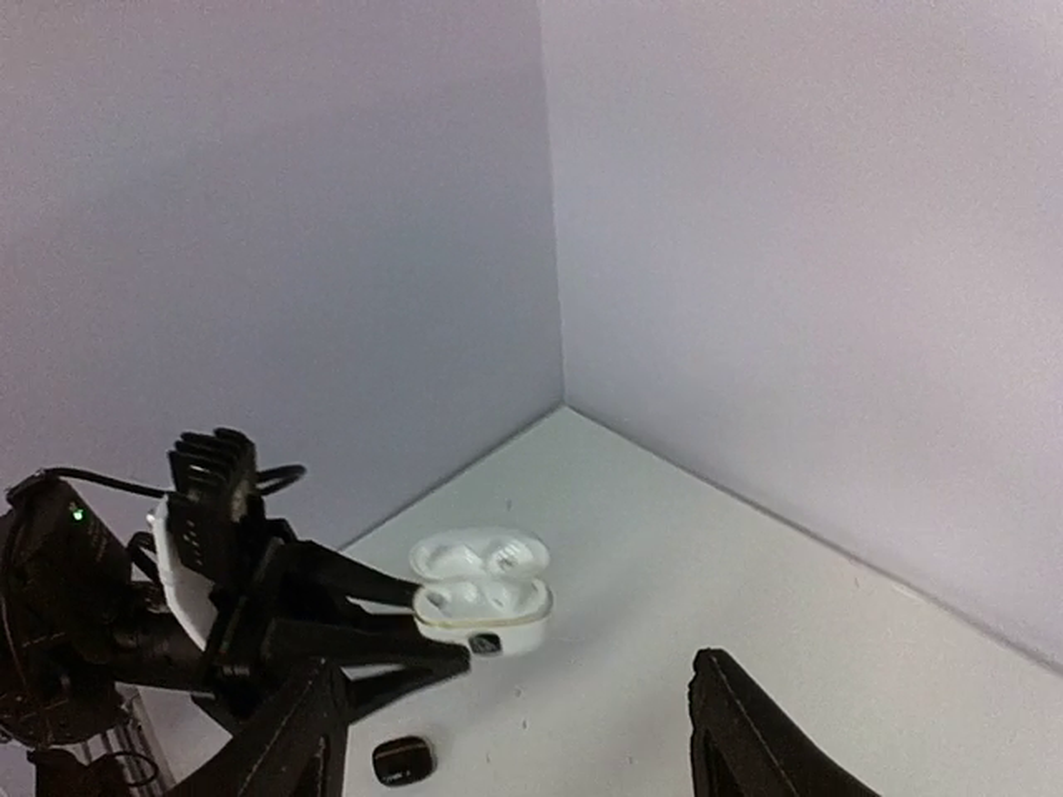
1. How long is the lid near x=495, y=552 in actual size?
2.1 inches
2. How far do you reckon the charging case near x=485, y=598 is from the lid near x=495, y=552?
0.8 inches
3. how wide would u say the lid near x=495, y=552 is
0.7 inches
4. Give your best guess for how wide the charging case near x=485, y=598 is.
2.0 inches
